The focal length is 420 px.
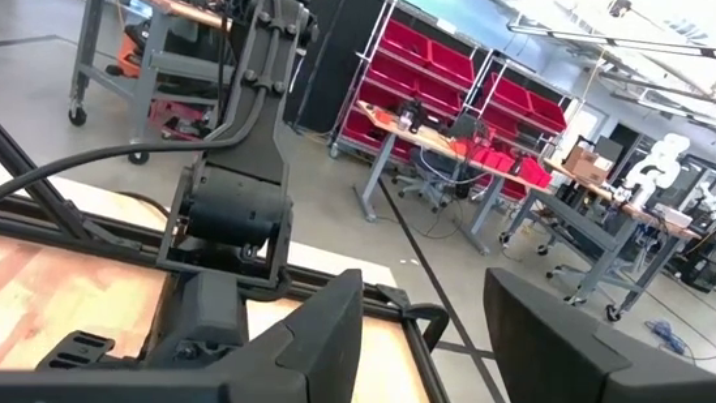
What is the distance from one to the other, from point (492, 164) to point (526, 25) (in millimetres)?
2870

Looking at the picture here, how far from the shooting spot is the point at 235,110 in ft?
1.07

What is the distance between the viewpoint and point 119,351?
462mm

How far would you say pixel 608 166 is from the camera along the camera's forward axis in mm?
3398

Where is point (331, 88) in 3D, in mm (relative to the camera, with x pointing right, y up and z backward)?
(-261, 1169, -4376)

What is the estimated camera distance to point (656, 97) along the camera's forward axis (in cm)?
508.8

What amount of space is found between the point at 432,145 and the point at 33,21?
404.6 centimetres

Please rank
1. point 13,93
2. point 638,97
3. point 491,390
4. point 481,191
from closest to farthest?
1. point 491,390
2. point 13,93
3. point 481,191
4. point 638,97

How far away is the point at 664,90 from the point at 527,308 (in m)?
6.31

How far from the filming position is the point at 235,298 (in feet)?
0.89

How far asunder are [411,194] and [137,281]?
3850 mm

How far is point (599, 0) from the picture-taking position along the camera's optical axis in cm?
460.6

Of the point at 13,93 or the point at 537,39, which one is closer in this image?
the point at 13,93

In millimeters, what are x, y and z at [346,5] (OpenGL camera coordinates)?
(-108, 1915, -4150)

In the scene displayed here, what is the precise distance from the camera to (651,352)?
59 mm

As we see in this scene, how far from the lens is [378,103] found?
405.5cm

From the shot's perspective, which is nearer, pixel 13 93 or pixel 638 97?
pixel 13 93

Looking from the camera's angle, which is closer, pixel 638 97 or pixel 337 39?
pixel 337 39

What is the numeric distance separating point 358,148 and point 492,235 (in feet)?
5.24

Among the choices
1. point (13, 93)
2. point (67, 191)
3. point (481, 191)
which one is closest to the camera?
point (67, 191)

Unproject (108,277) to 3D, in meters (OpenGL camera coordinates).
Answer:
(-0.321, -0.098, -0.554)

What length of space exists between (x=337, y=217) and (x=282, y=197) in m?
2.82

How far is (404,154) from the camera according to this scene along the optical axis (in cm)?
410.4
